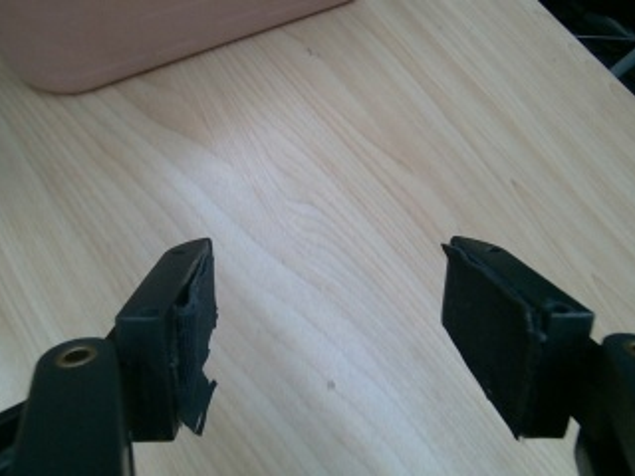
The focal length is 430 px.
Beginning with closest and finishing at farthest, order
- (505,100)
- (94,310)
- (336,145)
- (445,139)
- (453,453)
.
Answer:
1. (94,310)
2. (453,453)
3. (336,145)
4. (445,139)
5. (505,100)

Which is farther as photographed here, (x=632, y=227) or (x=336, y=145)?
(x=632, y=227)

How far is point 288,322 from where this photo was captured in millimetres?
204

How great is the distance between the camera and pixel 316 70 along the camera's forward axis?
0.910 feet

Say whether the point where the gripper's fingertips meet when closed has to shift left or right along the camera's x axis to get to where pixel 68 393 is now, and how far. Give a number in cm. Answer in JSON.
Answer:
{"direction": "left", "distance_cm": 3.6}

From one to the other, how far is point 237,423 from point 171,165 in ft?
0.423

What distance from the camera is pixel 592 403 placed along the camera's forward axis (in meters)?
0.069

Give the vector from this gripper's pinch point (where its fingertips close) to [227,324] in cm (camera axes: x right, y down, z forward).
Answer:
(-4.4, 3.1, 8.2)

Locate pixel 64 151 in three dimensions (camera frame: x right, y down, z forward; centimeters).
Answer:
(-12.5, -4.3, 20.4)

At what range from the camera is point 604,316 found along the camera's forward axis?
265mm

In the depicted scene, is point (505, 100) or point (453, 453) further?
point (505, 100)

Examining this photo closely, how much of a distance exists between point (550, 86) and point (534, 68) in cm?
1.9

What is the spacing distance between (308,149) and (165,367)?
19.6cm

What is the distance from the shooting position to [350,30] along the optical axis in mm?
303

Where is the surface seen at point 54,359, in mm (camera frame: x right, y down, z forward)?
(-40, 18, 62)

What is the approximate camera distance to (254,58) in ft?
0.872

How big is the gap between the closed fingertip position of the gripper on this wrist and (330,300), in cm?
10.5

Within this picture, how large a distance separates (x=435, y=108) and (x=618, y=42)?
170.3 centimetres

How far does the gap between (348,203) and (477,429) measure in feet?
0.428

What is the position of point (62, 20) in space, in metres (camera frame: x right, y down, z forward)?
(-0.111, -0.095, 0.180)

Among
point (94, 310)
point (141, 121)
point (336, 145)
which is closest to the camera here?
point (94, 310)

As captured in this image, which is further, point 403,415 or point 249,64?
point 249,64

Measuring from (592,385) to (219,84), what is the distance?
0.235 meters

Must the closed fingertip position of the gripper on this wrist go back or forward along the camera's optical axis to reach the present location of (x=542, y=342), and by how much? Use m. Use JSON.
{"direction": "back", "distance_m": 0.042}

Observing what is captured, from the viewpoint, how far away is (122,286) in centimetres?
18.6

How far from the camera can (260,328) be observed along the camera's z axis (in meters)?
0.199

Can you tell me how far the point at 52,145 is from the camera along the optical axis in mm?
203
